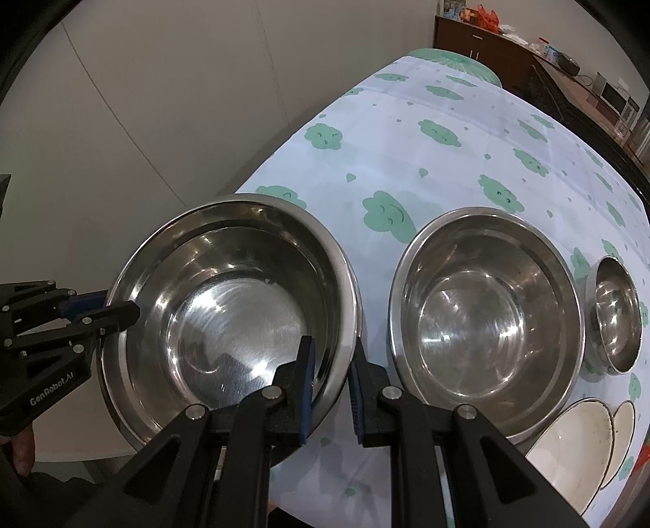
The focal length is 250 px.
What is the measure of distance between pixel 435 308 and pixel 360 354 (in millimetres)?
121

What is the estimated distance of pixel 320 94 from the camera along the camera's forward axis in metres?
0.658

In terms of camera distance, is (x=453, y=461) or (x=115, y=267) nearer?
(x=453, y=461)

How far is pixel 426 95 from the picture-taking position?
0.320m

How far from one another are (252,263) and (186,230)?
0.193 feet

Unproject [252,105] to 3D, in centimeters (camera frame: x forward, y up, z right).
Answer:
(47.1, 42.0, -18.2)

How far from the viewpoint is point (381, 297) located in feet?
0.681

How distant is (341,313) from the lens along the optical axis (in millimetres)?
114

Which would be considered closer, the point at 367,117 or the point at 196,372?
the point at 196,372

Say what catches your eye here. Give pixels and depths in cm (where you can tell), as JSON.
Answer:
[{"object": "table", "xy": [447, 163], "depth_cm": 25.5}, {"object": "medium steel bowl", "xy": [484, 325], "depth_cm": 18.6}, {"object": "small steel bowl", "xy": [616, 313]}]

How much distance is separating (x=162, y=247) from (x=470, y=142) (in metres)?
0.383

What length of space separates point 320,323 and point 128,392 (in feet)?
0.493

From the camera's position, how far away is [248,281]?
18.4 centimetres

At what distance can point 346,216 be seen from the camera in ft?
0.788

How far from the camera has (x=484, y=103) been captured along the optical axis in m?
0.310

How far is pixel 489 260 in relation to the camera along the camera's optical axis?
0.187 metres

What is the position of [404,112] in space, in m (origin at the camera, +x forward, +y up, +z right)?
(0.301, 0.252, 0.116)

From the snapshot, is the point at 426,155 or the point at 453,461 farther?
the point at 426,155
